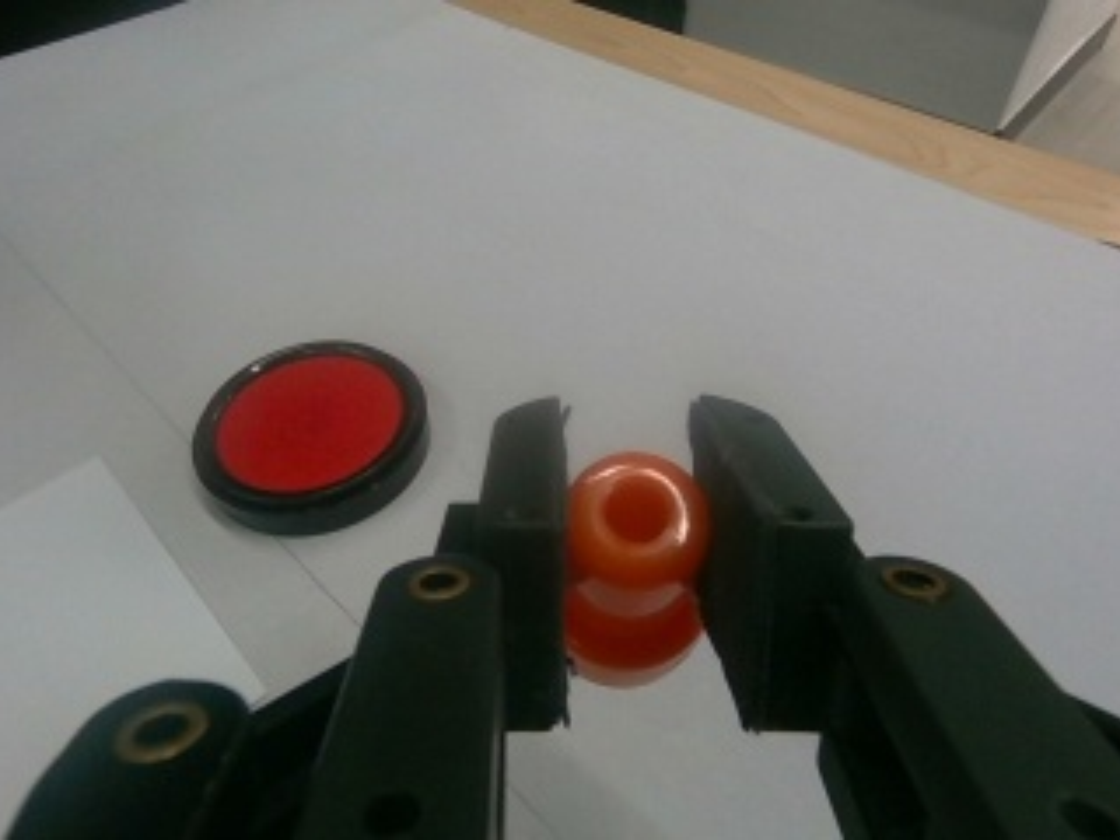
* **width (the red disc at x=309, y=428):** 5.5 centimetres.
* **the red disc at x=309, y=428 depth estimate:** 22.3 centimetres.
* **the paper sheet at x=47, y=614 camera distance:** 19.8 centimetres.
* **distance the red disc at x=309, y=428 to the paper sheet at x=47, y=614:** 8.2 centimetres.
